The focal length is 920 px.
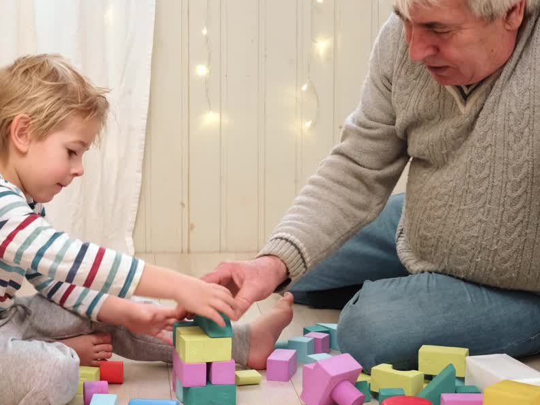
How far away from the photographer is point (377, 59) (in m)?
1.78

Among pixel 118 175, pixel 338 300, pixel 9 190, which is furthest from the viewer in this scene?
pixel 118 175

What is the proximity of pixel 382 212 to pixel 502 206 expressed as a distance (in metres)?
0.55

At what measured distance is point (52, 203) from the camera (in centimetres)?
260

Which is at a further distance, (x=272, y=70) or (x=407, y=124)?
(x=272, y=70)

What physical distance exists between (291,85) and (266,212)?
1.31 feet

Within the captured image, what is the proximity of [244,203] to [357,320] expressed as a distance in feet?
3.92

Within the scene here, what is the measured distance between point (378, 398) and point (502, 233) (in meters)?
0.37

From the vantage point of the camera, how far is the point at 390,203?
7.14 ft

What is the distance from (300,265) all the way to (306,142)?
118cm

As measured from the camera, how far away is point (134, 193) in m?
2.74

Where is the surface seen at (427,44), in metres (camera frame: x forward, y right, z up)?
(1.50, 0.26, 0.26)

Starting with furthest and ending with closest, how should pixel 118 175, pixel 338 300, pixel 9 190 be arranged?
pixel 118 175 > pixel 338 300 > pixel 9 190

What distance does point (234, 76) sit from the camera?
9.15ft

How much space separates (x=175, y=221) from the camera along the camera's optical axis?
283cm

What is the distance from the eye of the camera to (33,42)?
8.34 ft

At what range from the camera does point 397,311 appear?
1.70 m

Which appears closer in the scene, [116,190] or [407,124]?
[407,124]

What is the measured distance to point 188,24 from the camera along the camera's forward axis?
9.00ft

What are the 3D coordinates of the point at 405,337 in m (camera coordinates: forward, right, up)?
(1.67, 0.24, -0.24)

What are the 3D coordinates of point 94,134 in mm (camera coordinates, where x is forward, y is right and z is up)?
(1617, -312, 122)

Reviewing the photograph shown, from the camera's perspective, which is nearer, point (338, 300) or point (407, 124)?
point (407, 124)

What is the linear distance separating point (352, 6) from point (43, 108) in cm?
148
